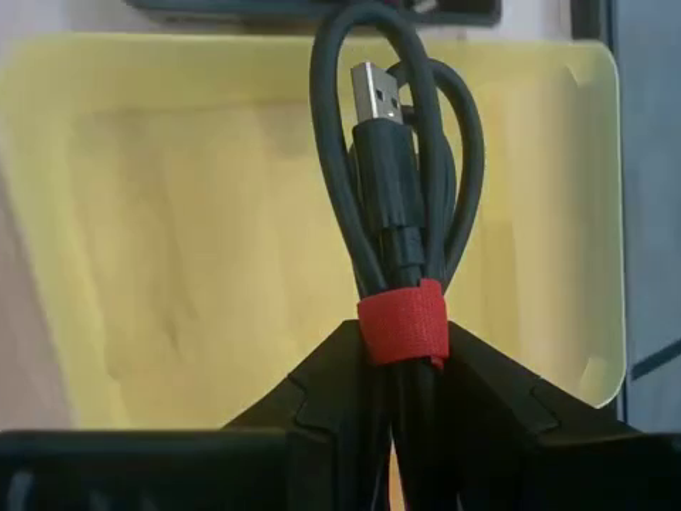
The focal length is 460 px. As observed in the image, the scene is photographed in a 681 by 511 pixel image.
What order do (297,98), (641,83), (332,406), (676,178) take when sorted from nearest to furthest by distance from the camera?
(332,406), (297,98), (641,83), (676,178)

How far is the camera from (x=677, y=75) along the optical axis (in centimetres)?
186.3

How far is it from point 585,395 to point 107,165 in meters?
0.265

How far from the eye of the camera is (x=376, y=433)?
0.270 feet

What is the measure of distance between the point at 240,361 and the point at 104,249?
0.077 meters

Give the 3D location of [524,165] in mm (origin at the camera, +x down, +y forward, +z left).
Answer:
(-55, 279, -113)

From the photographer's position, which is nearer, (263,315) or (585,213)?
(263,315)

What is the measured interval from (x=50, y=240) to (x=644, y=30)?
2204 mm

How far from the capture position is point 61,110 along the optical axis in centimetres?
17.7

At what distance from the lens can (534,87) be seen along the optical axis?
0.817ft

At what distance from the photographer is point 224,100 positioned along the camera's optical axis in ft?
0.661

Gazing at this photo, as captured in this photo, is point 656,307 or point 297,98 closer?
point 297,98

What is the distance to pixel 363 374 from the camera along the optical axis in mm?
86

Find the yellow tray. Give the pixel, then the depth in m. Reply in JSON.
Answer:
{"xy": [155, 213], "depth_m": 0.195}

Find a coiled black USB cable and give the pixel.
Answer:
(396, 171)

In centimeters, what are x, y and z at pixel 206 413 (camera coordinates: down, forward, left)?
(7.3, 21.2, 6.1)

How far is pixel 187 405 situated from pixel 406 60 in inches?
6.85

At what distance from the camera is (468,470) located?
0.262 feet

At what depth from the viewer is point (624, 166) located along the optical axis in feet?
5.750

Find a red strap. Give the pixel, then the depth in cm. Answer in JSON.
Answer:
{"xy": [400, 327], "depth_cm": 8.7}
